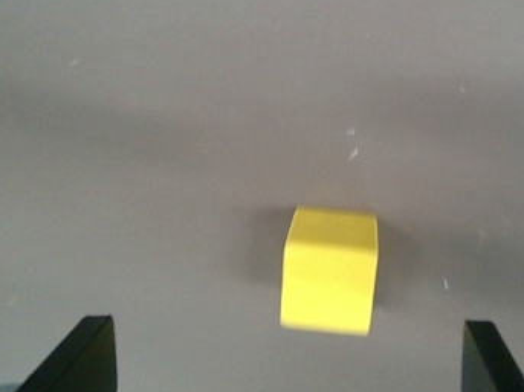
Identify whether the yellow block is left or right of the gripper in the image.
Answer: Right.
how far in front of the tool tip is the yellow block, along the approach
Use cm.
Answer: 15.0 cm.
